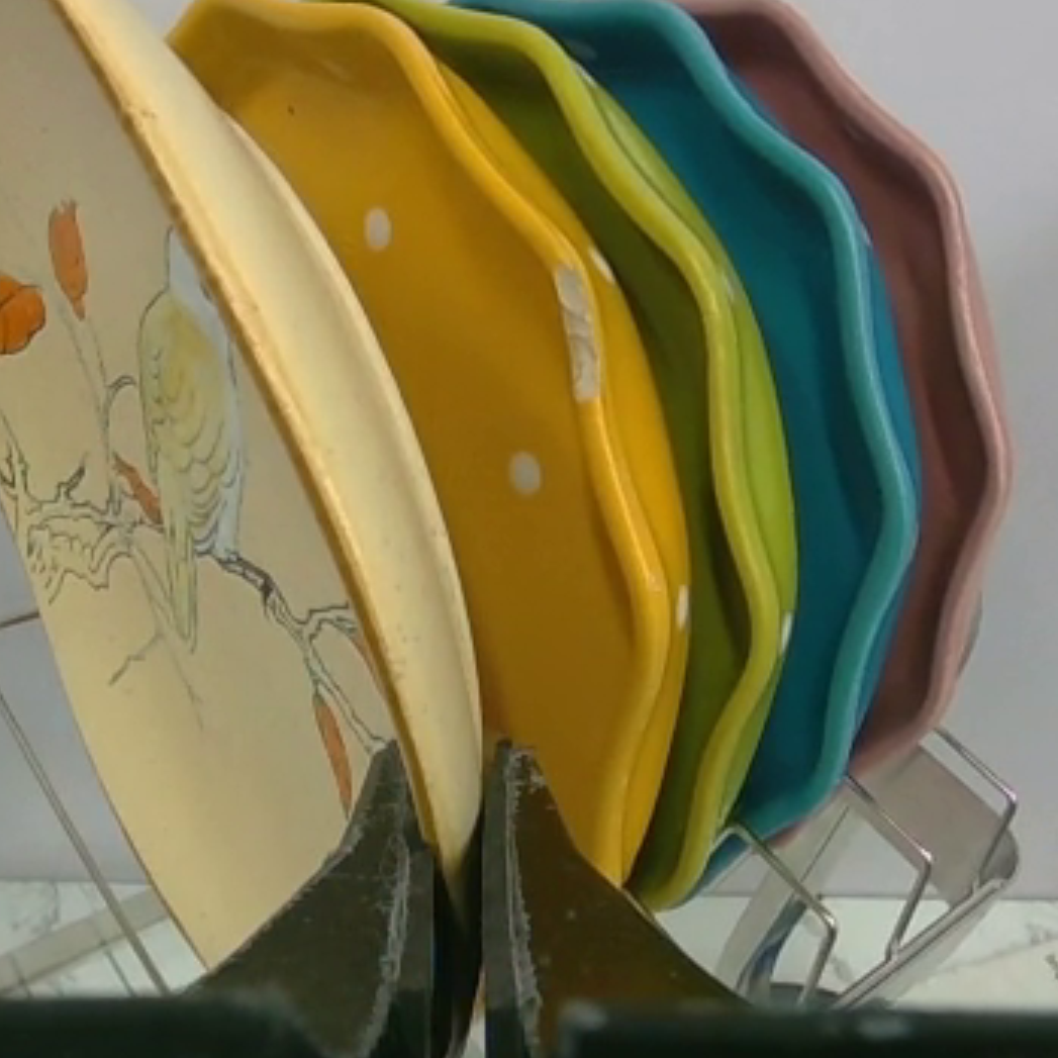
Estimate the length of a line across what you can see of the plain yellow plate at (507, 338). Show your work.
True span: about 12.7 cm
Edges: (321, 5), (666, 757)
Span in pixels = sqrt((666 - 321)^2 + (757 - 5)^2) = 827 px
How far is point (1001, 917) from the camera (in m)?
0.728
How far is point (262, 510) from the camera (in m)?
0.176
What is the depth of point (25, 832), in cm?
58.0
